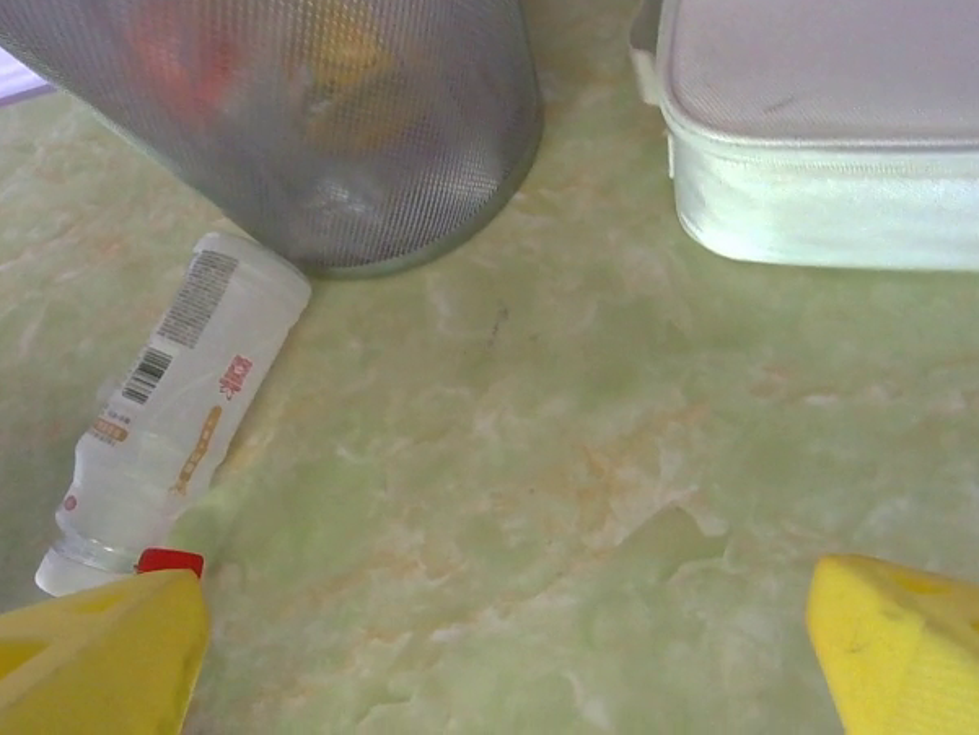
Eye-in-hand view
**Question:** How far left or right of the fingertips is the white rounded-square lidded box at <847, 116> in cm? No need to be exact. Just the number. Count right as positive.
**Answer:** 13

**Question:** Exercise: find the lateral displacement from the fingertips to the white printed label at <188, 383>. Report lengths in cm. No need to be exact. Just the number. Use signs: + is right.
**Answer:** -16

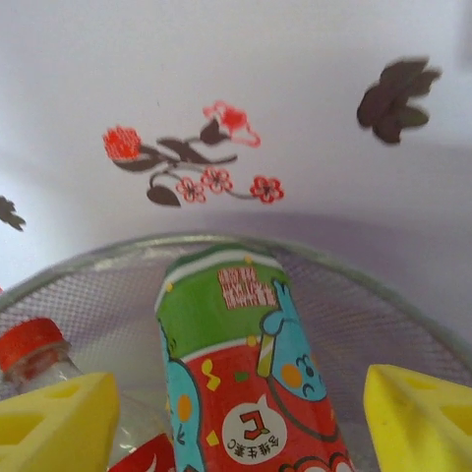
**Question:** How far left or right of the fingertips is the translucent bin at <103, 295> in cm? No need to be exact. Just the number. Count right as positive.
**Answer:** -7

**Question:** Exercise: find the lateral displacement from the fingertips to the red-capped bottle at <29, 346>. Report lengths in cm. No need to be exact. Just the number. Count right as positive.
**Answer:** -10

